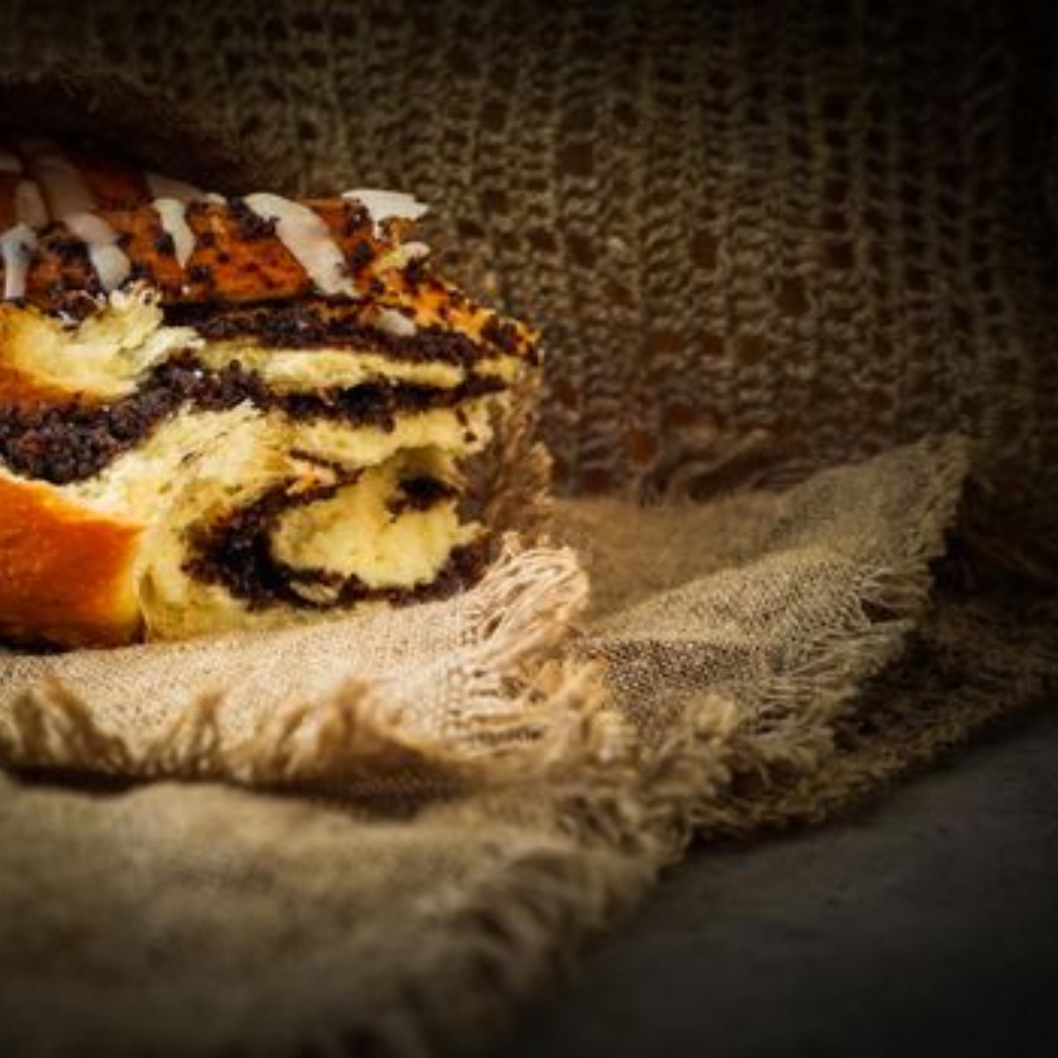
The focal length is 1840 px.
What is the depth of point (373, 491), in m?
0.350
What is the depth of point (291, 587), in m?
0.335
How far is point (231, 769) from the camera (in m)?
0.259
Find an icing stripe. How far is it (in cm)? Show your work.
Position in the image: (306, 243)
Endpoints: (261, 194), (355, 294)
Apparent span = sqrt((355 - 261)**2 + (294 - 194)**2) = 137 px
Actual span ~ 2.4 cm
Depth = focal length * actual span / apparent span = 1840 * 2.4 / 137 = 32.2 cm
